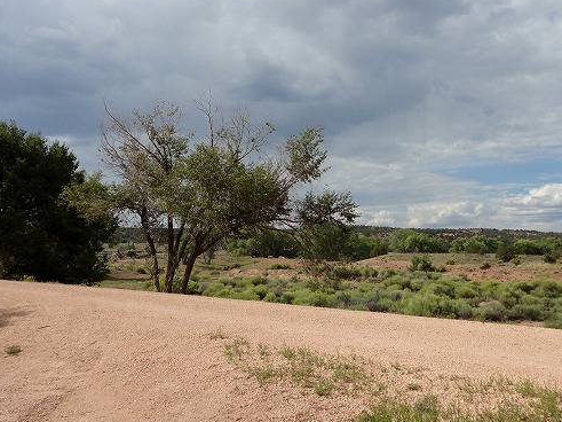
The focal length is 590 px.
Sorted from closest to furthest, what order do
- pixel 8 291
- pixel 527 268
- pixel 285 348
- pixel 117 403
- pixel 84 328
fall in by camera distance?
pixel 117 403 < pixel 285 348 < pixel 84 328 < pixel 8 291 < pixel 527 268

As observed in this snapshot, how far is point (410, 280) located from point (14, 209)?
2164 centimetres

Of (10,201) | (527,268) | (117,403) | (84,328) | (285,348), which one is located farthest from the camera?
(527,268)

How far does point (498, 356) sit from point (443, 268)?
128 feet

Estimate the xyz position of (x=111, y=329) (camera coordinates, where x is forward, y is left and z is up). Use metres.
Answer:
(12.16, 3.43, -2.41)

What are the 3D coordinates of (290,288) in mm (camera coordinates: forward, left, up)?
(29102, -480, -3831)

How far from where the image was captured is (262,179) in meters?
20.3

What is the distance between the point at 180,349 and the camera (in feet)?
34.1

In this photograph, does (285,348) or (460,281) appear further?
(460,281)

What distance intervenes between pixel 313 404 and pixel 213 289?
22.1 m

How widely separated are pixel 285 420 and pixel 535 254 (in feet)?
217

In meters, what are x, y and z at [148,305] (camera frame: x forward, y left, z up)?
(15.54, 3.44, -2.46)

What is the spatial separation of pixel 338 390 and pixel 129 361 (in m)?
3.90

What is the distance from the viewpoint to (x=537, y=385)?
7537mm

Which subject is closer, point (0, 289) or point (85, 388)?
point (85, 388)

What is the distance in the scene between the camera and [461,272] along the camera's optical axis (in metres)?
43.8

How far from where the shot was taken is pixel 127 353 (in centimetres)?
1040

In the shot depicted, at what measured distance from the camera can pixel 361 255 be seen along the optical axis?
1068 inches

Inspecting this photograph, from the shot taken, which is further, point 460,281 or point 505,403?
point 460,281

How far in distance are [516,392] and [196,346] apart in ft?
17.9

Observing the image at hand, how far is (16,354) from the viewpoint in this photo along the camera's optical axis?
11.0 meters

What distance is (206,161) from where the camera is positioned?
1995cm

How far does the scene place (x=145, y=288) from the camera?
31.3m
